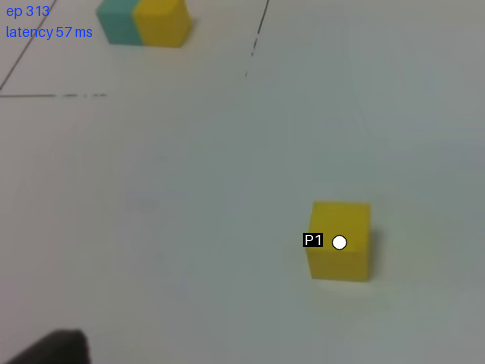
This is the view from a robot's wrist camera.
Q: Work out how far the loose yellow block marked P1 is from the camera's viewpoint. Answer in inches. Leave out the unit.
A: 15.2
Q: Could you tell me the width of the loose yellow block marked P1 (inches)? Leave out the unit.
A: 1.6
